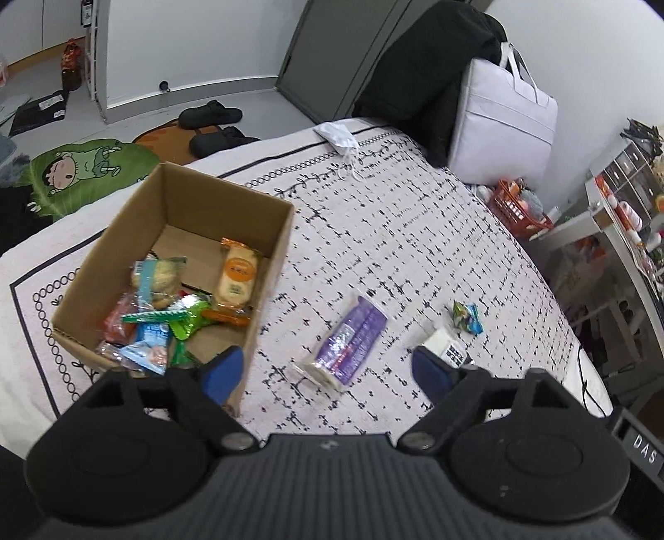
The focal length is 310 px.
**Question:** Along the viewing direction, how far away is the white face mask?
**Answer:** 46.8 centimetres

**Question:** Where in the image can you see the white-and-black pack?
**Answer:** x=446, y=347

**Question:** Locate a patterned bedspread and estimate the distance from the camera (centimeters).
**Answer:** x=394, y=233, 44.6 centimetres

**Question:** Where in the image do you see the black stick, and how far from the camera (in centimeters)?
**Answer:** No black stick in view, so I can't say.

**Question:** What's the depth to the spot at x=208, y=131?
**Answer:** 104.5 centimetres

